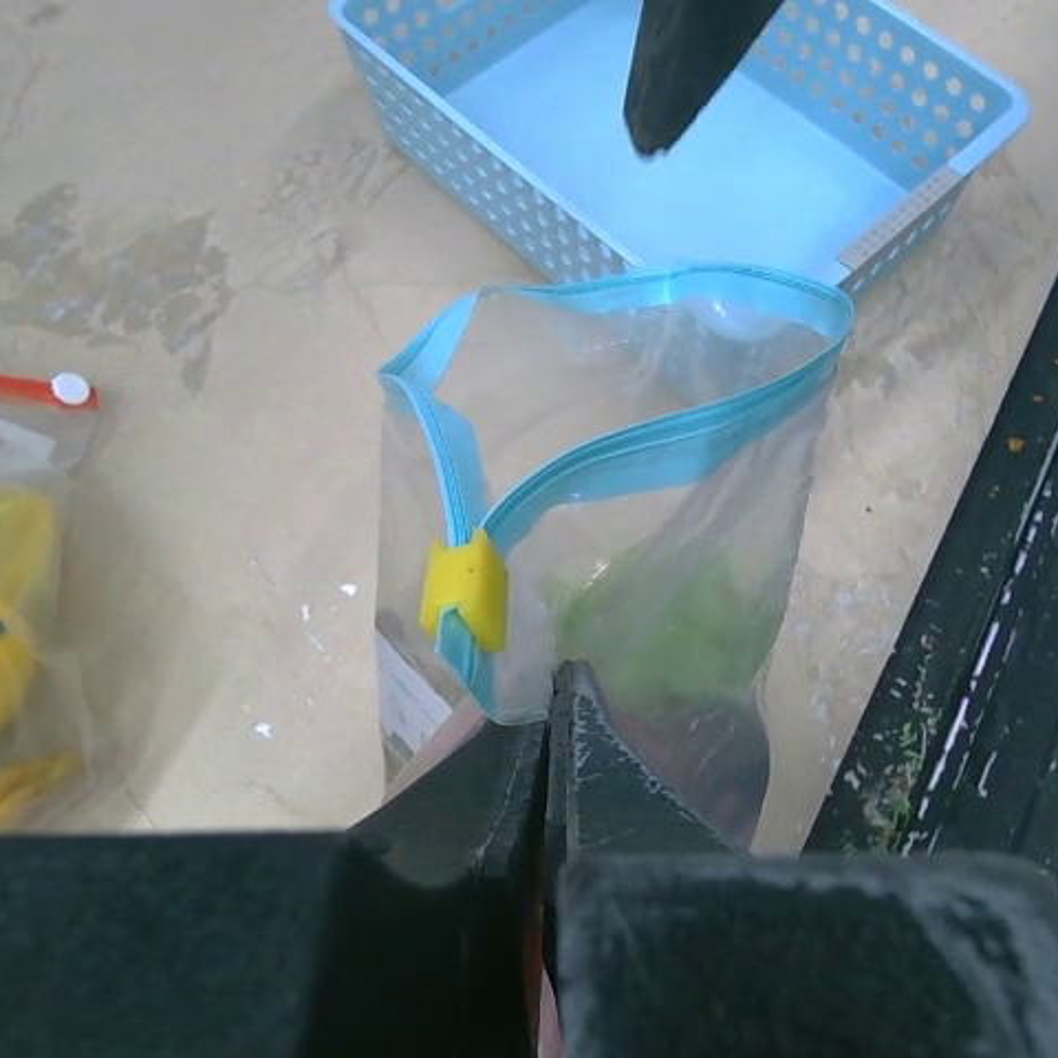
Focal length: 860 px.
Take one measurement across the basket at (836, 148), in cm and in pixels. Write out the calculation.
Actual size: about 31.3 cm
Edges: (397, 146), (999, 146)
Size in the image = 999 - 397 = 602 px
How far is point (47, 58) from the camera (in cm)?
52.9
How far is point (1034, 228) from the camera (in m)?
0.482
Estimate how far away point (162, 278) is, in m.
0.464
